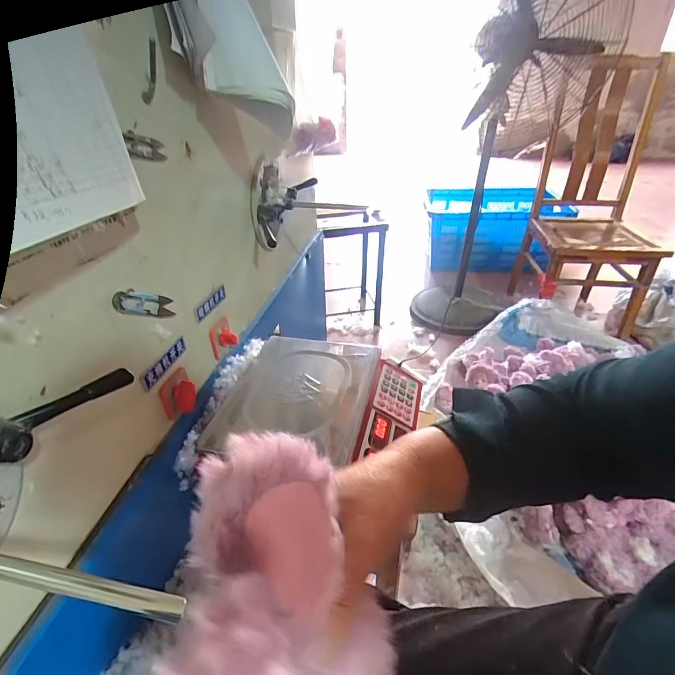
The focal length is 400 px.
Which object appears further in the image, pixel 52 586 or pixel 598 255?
pixel 598 255

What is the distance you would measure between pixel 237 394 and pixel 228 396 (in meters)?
0.02

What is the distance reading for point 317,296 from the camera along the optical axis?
1.60 metres

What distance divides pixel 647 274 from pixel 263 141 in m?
1.53

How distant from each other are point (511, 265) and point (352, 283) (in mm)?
903

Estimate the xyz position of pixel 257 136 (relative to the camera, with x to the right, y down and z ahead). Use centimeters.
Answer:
(-17.1, -42.9, 85.1)

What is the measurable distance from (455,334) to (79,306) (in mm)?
1531

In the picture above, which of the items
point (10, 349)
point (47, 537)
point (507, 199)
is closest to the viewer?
point (10, 349)

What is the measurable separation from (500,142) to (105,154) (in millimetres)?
1664

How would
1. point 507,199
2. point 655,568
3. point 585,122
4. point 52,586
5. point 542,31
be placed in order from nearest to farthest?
point 52,586 < point 655,568 < point 542,31 < point 585,122 < point 507,199

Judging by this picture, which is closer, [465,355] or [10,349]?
[10,349]

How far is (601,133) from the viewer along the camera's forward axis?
1.71 meters

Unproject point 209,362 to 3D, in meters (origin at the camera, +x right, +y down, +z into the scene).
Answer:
(-0.248, 0.049, 0.772)

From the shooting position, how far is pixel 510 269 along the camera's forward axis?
2205 millimetres

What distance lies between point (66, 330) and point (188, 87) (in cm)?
36.4

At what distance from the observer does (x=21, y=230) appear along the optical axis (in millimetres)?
285

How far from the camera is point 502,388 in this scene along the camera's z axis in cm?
119.6

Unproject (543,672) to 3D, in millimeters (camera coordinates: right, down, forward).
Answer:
(171, 278, 330)

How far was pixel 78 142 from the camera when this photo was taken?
341 millimetres

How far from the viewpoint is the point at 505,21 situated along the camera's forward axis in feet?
4.09

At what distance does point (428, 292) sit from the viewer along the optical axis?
6.462 ft

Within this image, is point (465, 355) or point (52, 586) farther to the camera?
point (465, 355)

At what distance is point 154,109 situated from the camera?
0.48 m
